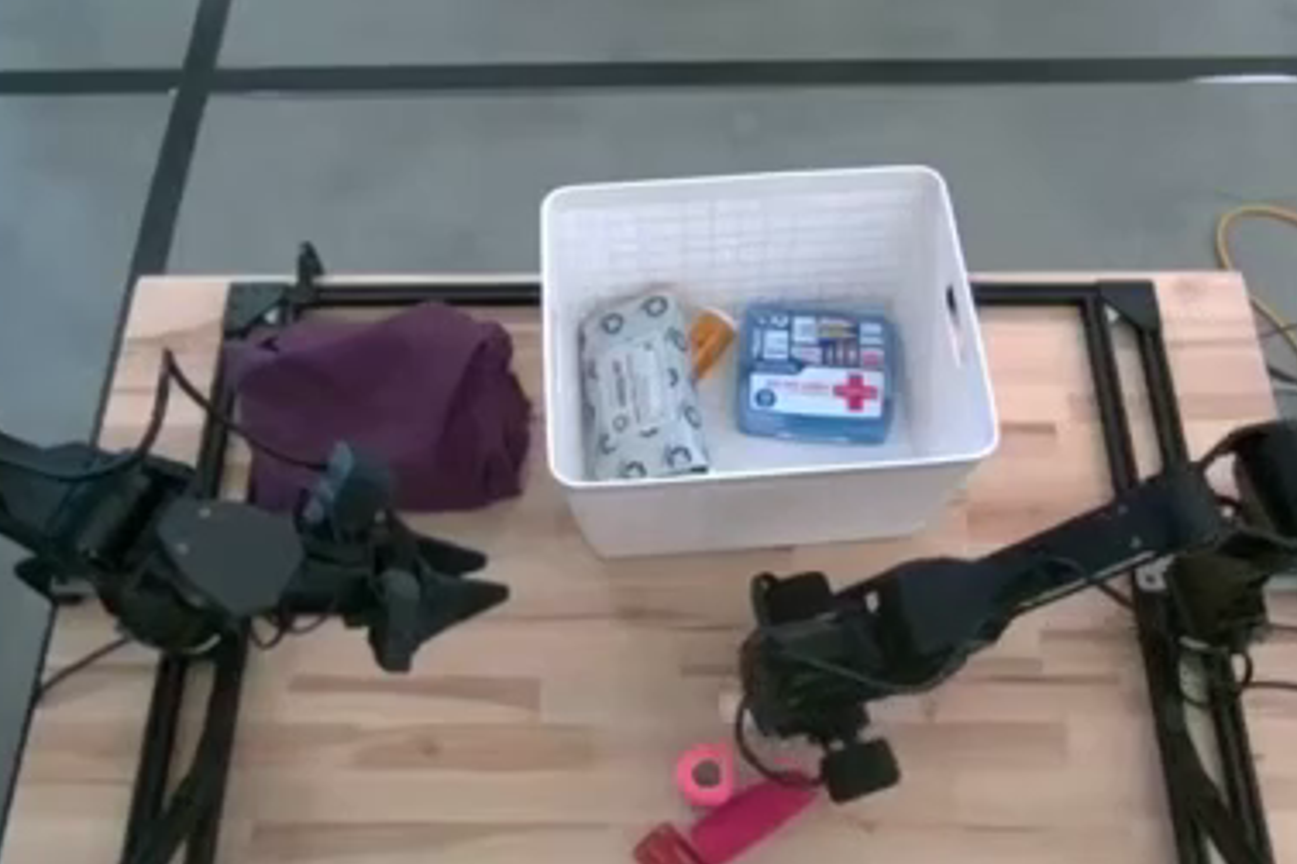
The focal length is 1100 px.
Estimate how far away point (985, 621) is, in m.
0.725
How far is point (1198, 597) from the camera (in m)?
0.895
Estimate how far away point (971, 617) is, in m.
0.728
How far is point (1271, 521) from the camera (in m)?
0.689
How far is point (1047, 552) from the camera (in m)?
0.710
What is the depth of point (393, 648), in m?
0.648
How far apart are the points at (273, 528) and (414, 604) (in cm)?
9.2
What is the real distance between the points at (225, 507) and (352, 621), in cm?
13.8
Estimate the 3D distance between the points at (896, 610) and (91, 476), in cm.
51.9
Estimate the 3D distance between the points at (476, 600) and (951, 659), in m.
0.321
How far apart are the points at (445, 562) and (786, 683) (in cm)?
25.4
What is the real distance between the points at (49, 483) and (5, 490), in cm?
3.0
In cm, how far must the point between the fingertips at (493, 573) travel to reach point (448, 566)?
3.6
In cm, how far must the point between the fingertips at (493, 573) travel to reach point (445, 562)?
3.8
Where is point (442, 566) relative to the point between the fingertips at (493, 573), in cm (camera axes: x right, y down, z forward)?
-3.8, -0.4, 1.1
